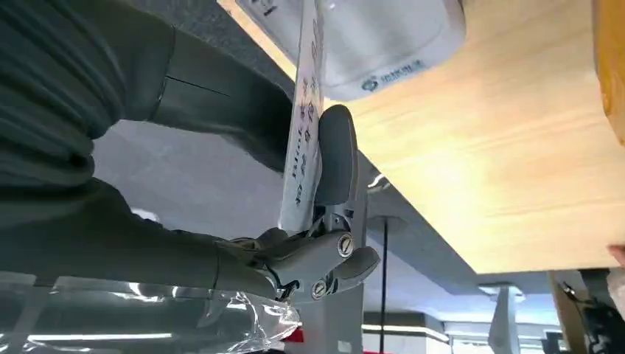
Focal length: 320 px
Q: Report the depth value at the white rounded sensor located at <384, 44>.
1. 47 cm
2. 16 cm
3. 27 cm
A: 2
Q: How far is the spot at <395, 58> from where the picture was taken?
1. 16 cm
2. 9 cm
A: 1
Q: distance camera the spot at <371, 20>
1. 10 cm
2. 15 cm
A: 2
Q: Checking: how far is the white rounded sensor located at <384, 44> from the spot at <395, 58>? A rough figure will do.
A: 1 cm
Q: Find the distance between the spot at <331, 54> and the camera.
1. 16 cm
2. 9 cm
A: 1
